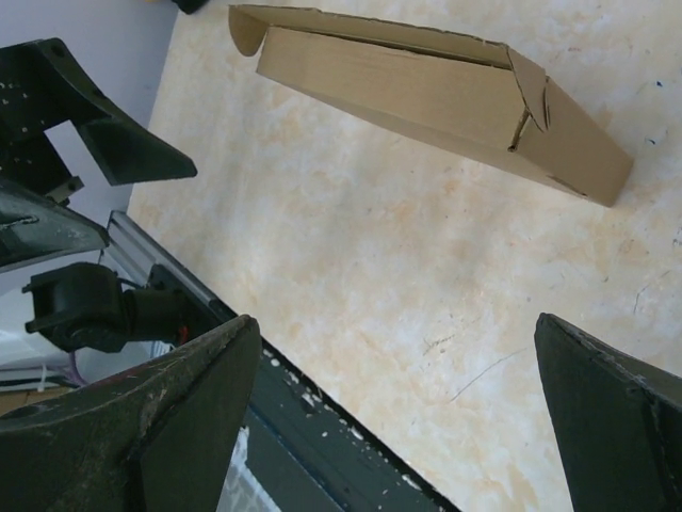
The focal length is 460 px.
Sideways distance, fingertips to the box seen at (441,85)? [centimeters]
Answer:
2 cm right
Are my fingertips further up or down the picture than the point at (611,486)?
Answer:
up
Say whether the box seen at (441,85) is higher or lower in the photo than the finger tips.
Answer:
higher
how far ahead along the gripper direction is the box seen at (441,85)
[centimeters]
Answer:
10 cm
